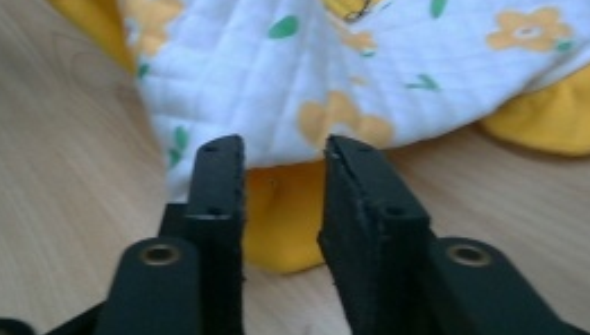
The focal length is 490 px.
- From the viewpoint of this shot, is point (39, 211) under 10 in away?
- yes
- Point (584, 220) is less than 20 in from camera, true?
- yes
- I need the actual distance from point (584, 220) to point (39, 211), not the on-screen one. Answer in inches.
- 7.6 in
